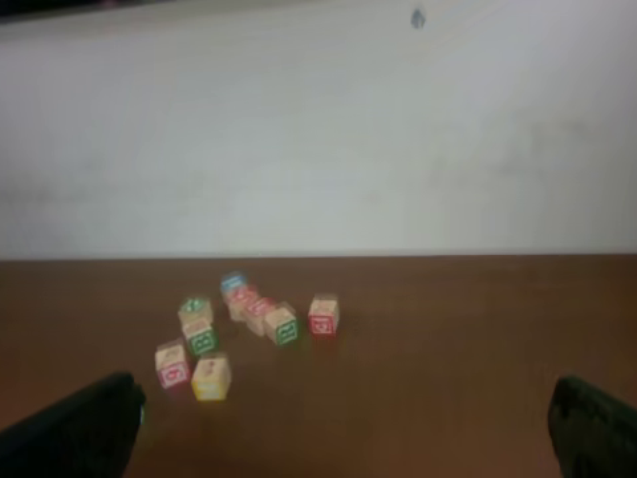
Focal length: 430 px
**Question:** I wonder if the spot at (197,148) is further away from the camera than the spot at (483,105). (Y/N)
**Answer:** Y

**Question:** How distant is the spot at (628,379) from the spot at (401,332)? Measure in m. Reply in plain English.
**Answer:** Best guess: 0.233 m.

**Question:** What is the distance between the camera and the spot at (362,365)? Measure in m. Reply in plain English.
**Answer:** Roughly 0.470 m from the viewpoint.

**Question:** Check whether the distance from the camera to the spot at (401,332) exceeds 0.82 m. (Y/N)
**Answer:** N

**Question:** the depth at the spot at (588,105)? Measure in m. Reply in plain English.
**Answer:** Somewhere near 0.520 m.

